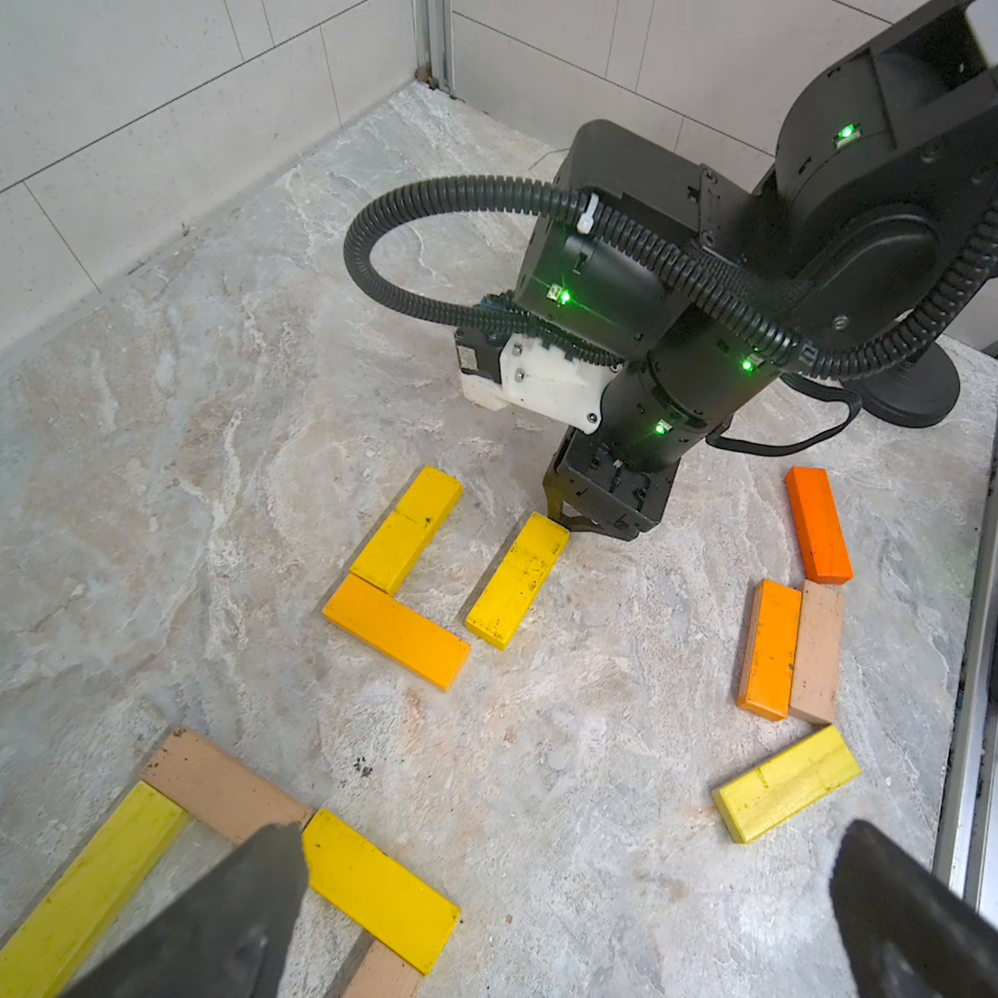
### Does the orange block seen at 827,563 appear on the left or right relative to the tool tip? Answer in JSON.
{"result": "right"}

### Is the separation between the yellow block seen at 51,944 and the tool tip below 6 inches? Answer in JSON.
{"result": false}

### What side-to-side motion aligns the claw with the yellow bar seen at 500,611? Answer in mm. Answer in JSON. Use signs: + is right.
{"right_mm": -44}

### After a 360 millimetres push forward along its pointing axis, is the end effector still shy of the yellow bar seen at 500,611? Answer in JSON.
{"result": false}

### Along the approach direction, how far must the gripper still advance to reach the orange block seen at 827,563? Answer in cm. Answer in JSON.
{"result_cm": 28.5}

